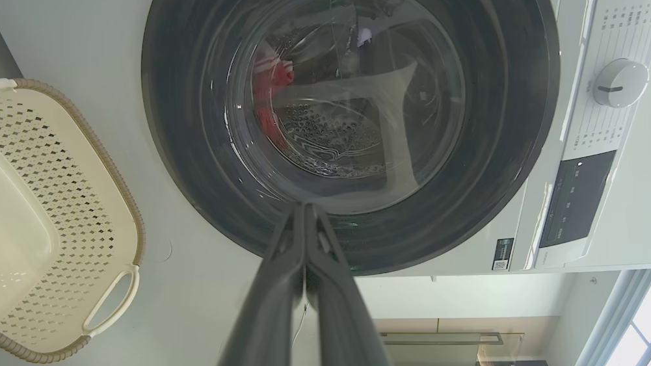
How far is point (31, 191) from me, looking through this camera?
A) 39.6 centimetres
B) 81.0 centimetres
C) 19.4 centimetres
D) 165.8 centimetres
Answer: A)
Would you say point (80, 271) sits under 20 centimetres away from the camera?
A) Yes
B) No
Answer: B)
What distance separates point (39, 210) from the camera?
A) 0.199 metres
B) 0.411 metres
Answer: B)
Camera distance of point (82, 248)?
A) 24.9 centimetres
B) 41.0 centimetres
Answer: B)
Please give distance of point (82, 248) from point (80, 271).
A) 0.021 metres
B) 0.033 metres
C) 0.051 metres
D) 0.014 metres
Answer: B)
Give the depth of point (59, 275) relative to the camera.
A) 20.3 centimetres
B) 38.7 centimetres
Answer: B)
